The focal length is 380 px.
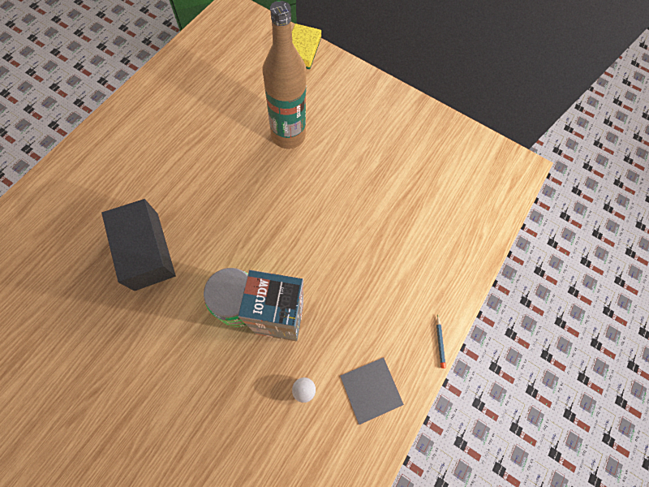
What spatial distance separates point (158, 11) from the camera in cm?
194.3

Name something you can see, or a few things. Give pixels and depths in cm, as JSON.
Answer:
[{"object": "ball", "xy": [303, 390], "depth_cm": 62.4}, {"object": "sponge", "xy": [306, 42], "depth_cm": 89.3}, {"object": "jar", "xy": [225, 295], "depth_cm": 60.4}, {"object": "pencil", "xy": [440, 343], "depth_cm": 69.1}]

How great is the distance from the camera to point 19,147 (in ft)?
5.39

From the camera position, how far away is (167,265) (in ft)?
2.23

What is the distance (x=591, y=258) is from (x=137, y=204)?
1.73 metres

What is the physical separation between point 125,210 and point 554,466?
1.57m

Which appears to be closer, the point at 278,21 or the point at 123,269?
the point at 278,21

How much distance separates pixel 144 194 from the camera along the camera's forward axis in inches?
30.34

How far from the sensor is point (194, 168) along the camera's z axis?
79.6cm

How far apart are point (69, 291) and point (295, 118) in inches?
20.82

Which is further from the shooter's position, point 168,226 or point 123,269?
point 168,226

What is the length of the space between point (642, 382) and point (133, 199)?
1.83m

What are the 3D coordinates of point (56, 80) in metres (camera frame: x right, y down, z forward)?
(-1.244, -0.755, 1.769)

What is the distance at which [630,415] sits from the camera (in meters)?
1.40

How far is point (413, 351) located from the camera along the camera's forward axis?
69.3cm

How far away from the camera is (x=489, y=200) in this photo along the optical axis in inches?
31.72

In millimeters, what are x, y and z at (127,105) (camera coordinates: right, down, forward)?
(-434, -305, 841)

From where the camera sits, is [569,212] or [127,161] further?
[569,212]
